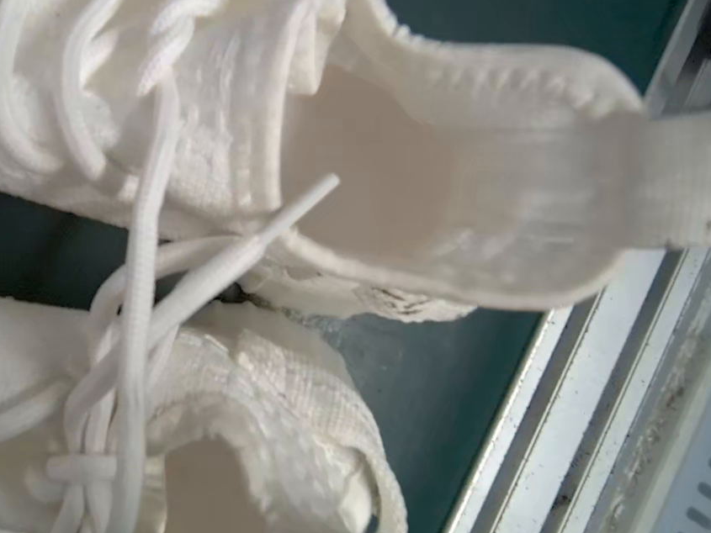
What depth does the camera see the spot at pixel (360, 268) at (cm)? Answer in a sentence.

The camera is 11.4 cm from the spot at pixel (360, 268).

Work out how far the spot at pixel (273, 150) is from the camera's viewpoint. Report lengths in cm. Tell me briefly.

Estimated at 10.2 cm.

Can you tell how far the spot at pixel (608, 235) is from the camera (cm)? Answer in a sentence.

That's 11.3 cm.

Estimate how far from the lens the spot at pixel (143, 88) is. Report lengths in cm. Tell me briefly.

Around 9.8 cm.

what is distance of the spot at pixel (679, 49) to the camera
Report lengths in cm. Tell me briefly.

Looks like 26.5 cm.

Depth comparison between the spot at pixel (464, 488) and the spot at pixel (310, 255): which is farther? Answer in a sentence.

The spot at pixel (464, 488) is the more distant one.

